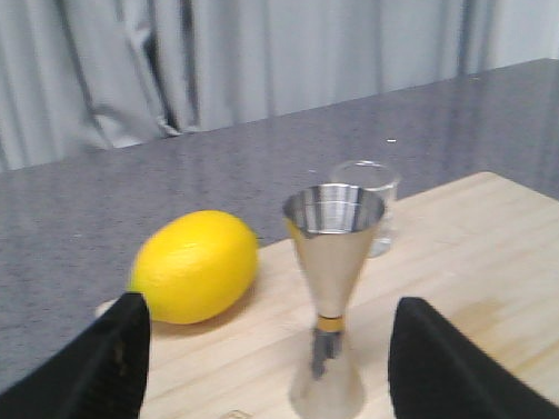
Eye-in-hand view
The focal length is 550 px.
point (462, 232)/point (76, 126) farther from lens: Point (76, 126).
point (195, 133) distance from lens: 72.4 cm.
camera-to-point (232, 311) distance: 37.1 cm.
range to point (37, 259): 47.3 cm.
